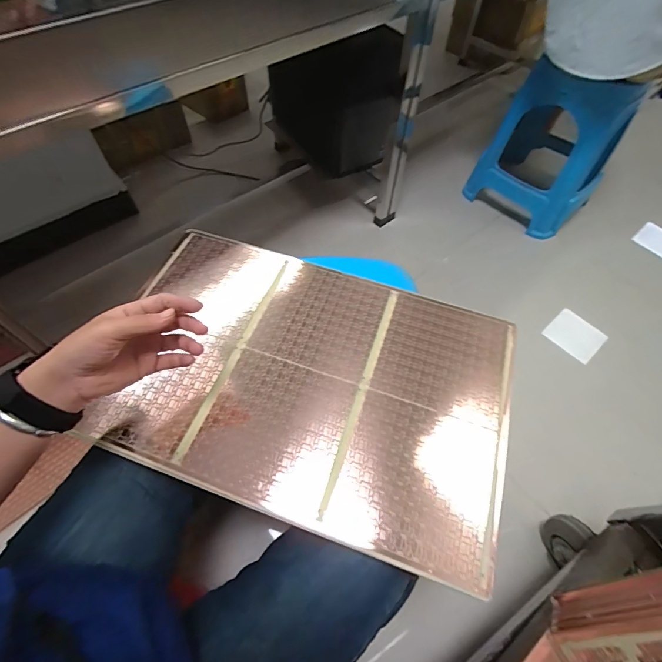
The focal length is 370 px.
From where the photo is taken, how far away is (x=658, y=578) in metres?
0.405

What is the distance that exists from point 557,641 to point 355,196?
1.198 metres

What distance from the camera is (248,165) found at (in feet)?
4.878

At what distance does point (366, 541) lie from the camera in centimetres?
37.3

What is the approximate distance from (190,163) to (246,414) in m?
1.272

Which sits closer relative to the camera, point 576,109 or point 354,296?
point 354,296

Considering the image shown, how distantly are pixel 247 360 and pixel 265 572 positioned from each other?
0.806 feet

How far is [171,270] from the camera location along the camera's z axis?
1.821ft

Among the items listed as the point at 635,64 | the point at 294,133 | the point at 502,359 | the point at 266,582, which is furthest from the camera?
the point at 294,133

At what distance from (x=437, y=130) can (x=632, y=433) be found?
2094 mm

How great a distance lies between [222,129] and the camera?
149.7cm

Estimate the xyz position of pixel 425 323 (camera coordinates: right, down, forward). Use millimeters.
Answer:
(133, -11, 516)

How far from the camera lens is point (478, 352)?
49.7cm

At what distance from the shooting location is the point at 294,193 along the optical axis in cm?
125.7

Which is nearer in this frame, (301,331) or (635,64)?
(301,331)

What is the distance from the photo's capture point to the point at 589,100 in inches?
39.45

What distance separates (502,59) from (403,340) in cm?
214.8

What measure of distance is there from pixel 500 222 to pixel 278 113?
0.886 m

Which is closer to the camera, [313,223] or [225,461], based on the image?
[225,461]

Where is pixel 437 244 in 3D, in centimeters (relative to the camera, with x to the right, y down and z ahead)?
(38.7, -31.6, 133.1)

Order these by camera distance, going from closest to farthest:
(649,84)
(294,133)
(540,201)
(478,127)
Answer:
(649,84)
(540,201)
(294,133)
(478,127)

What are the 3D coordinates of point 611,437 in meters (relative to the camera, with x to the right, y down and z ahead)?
(1.748, 0.661, 2.274)

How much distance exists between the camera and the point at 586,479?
2190 millimetres
